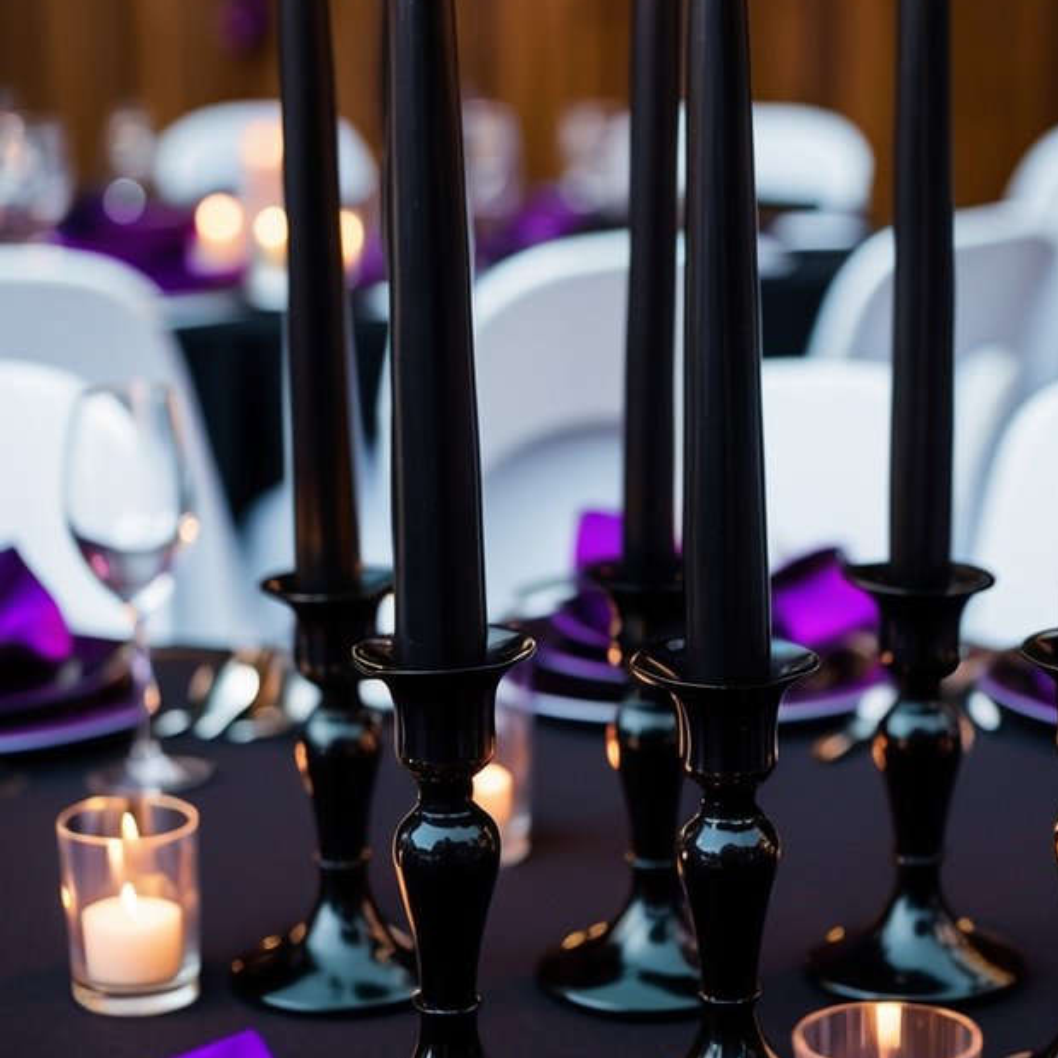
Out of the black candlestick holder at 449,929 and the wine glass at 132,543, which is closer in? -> The black candlestick holder.
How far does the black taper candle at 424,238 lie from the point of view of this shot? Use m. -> 1.1 m.
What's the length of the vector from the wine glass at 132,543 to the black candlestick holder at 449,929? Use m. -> 0.4 m.
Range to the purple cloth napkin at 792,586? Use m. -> 1.6 m.
